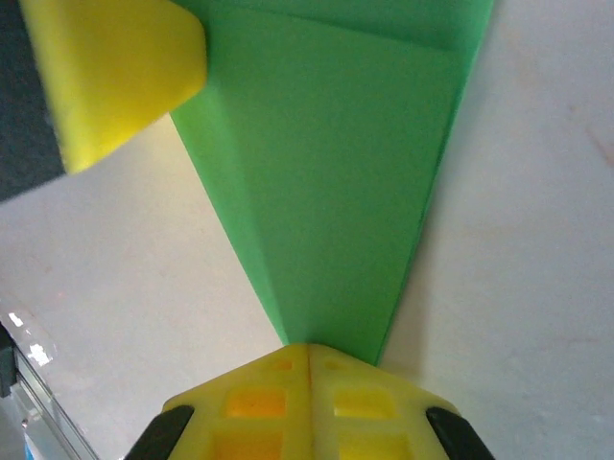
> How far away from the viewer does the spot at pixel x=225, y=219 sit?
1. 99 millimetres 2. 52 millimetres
1
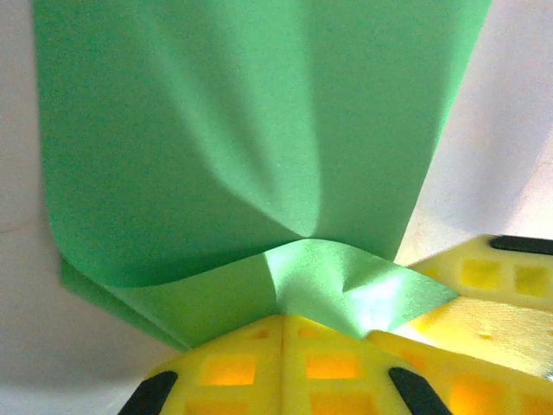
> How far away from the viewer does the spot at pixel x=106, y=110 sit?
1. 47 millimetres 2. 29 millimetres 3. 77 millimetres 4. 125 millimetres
1
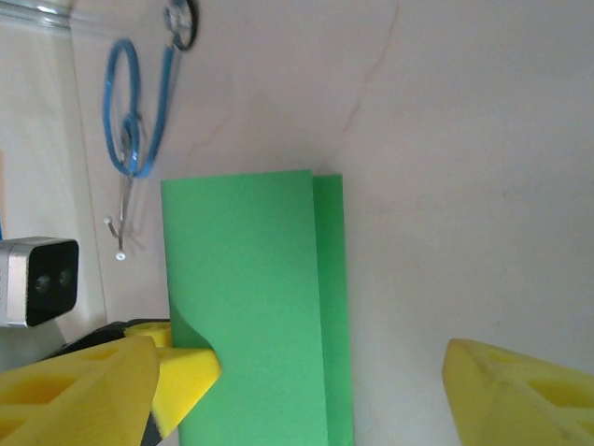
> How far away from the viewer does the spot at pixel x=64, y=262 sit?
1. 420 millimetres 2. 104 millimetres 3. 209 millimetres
3
